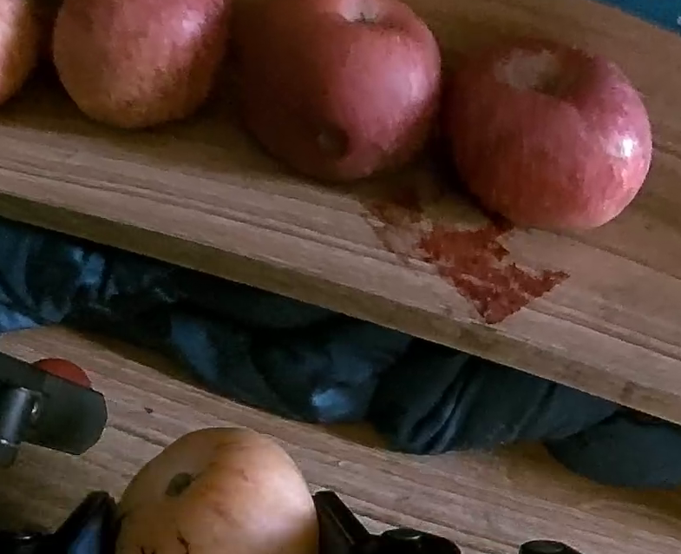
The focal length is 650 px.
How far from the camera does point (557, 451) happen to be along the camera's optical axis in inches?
8.84

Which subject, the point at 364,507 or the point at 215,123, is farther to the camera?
the point at 215,123

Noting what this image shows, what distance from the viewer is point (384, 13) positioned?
0.644 feet

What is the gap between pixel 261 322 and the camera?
209 millimetres

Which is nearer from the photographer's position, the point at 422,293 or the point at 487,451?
the point at 422,293

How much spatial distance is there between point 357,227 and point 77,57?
4.22 inches

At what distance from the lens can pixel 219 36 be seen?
204mm

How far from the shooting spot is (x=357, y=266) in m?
0.187

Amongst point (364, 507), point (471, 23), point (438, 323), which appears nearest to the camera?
point (438, 323)

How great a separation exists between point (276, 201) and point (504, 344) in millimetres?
82

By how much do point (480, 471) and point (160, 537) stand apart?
13.8cm

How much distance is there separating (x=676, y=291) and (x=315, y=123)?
0.134m

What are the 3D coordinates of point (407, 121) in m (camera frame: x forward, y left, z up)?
(0.190, -0.021, 0.046)

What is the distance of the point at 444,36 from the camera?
22.5 cm

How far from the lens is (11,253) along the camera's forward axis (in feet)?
0.676

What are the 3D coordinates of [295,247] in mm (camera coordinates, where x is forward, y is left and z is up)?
(189, 13, 9)

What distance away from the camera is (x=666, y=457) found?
20.9cm

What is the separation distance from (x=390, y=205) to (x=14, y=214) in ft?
0.409

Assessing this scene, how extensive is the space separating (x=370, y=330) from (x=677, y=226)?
0.134 meters

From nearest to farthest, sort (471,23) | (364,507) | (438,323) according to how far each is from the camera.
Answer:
(438,323), (364,507), (471,23)

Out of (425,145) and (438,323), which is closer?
(438,323)

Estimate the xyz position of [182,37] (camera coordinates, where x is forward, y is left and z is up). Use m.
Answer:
(0.192, 0.047, 0.077)

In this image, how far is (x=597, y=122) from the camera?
0.177m
